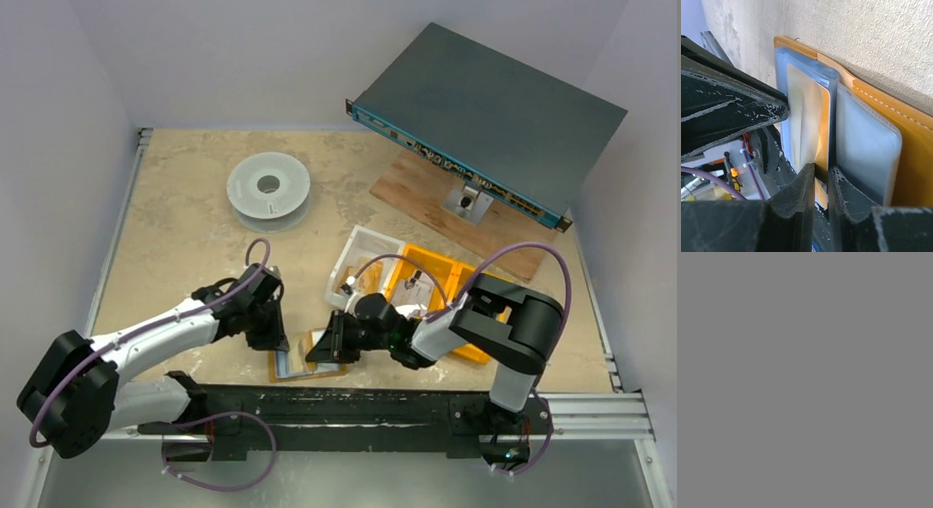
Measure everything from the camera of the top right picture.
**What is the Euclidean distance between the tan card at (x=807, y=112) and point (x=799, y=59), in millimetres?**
32 millimetres

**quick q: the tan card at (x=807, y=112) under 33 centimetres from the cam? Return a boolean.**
true

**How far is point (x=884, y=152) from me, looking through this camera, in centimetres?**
9.0 centimetres

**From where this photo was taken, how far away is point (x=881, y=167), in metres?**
0.093 metres

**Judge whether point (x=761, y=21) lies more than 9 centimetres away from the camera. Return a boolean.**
true

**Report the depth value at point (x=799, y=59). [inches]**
5.4 inches

